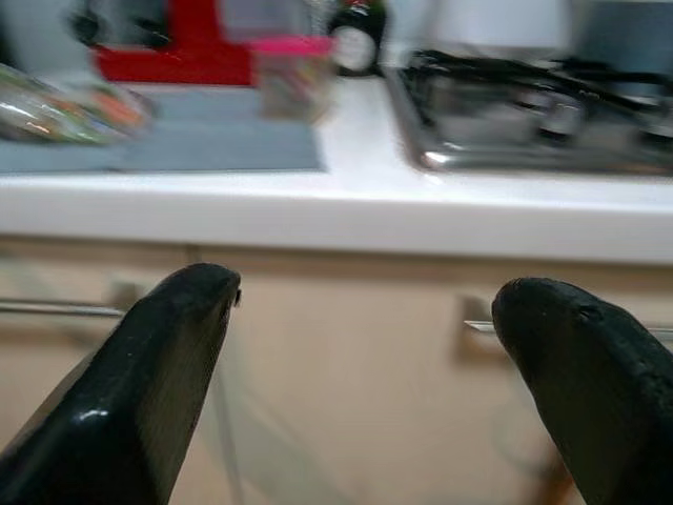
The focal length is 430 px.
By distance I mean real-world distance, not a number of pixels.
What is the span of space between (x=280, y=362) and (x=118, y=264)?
130 mm

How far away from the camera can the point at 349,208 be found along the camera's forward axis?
0.813 ft

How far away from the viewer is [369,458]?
0.370 m

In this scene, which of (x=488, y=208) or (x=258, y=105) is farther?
(x=258, y=105)

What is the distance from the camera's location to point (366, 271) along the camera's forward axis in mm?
270

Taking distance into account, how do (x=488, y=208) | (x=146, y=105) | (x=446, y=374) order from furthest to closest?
(x=146, y=105) > (x=446, y=374) > (x=488, y=208)

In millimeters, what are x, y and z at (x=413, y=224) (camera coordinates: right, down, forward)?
(45, -12, 246)

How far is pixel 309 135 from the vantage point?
1.153 feet

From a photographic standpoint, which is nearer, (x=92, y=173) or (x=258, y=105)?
(x=92, y=173)

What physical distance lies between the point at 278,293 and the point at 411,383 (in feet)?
0.419

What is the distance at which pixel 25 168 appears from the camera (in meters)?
0.267

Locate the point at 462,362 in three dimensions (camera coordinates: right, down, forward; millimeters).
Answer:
(91, 85, 309)

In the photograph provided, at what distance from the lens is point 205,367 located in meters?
0.084

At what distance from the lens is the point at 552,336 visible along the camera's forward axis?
0.082 metres

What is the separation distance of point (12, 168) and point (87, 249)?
0.237 ft

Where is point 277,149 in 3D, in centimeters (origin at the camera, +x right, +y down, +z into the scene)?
(-4.5, -7.2, 31.9)

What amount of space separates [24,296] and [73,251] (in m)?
0.058

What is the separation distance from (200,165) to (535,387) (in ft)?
0.828

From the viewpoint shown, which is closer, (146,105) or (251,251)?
(251,251)

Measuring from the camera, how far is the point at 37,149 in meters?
0.293

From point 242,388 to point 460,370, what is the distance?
166 mm

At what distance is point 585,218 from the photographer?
0.786 ft

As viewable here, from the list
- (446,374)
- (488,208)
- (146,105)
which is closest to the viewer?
(488,208)
